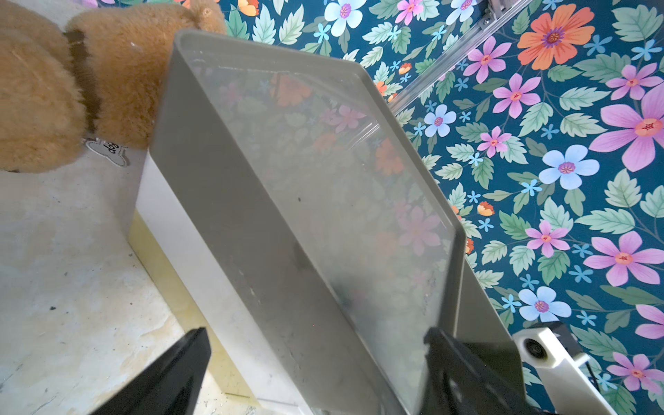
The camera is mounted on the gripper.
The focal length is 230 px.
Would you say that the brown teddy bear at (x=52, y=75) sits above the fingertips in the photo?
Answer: yes
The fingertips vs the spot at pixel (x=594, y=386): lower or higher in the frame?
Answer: higher
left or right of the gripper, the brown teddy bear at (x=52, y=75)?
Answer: left
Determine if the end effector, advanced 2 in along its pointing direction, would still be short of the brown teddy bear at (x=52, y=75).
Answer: yes
